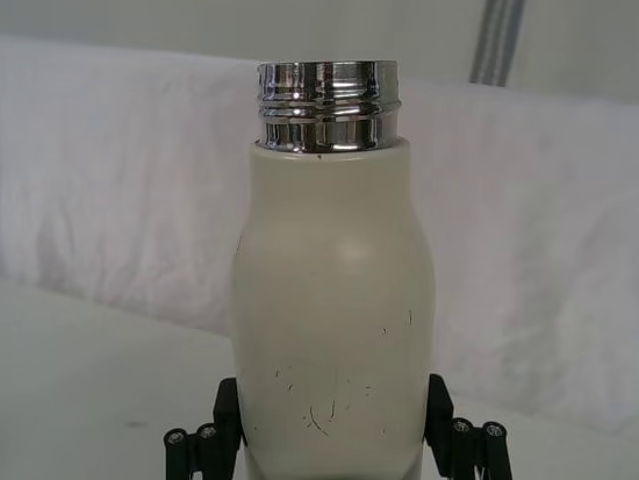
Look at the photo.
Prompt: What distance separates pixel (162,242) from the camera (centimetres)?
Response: Pixel (162,242) appears at a camera distance of 59.2 centimetres.

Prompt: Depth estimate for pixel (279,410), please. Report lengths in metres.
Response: Measured from the camera, pixel (279,410) is 0.140 metres away.

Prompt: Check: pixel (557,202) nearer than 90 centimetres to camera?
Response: yes

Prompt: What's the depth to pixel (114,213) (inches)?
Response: Seen from the camera, pixel (114,213) lies at a depth of 23.6 inches.

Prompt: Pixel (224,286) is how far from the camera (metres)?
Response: Relative to the camera, pixel (224,286) sits at a depth of 0.584 metres.

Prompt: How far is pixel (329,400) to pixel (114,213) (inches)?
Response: The distance from pixel (329,400) to pixel (114,213) is 21.5 inches.

